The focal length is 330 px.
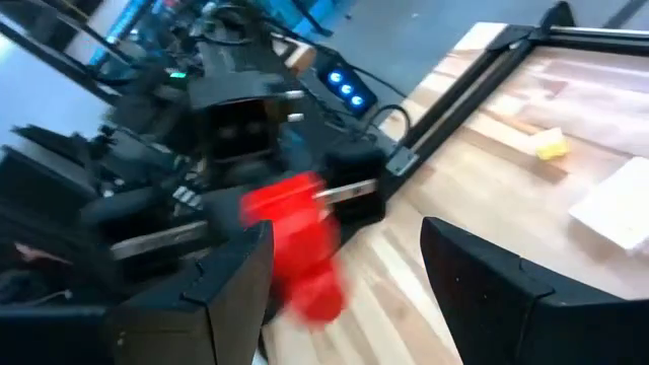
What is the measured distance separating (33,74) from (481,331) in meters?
4.206

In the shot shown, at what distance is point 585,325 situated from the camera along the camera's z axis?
1.91 inches

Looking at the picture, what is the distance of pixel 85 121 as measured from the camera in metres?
3.321

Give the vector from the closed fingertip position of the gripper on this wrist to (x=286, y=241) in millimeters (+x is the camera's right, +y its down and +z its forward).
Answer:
(-25, 6, 24)

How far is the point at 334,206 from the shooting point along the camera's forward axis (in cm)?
23.8

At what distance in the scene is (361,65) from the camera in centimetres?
306.2

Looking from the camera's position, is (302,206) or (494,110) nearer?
(302,206)

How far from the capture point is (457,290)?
84 millimetres

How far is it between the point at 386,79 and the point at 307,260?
2.647m

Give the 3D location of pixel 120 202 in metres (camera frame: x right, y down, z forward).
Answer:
(-0.113, 0.012, 0.183)

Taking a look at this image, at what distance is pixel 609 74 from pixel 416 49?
7.520 feet

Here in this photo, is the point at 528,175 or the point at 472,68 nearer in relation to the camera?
the point at 528,175

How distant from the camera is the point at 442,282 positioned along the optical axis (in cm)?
9.2

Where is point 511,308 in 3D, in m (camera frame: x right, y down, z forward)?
(0.037, 0.025, 0.064)

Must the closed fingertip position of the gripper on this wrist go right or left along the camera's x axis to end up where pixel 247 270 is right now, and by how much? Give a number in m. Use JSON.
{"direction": "left", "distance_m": 0.028}

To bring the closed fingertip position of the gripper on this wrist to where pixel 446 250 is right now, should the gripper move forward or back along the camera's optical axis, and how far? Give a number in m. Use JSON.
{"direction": "back", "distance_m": 0.021}

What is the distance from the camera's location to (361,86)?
7.864 ft

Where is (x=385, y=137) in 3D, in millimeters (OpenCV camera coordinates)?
(130, -92, 686)

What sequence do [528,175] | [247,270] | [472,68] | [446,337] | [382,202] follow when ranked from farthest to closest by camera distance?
[472,68]
[528,175]
[446,337]
[382,202]
[247,270]

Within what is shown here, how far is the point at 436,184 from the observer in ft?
1.812

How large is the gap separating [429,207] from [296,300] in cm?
44.1

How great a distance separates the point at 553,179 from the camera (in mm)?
426

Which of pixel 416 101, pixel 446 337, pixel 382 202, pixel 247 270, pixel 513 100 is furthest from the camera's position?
pixel 416 101

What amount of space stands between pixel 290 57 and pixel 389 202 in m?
1.164

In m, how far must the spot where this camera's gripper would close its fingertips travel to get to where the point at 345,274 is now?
0.493

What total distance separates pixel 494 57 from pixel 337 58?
182.6cm

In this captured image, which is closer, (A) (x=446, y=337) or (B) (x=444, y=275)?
(B) (x=444, y=275)
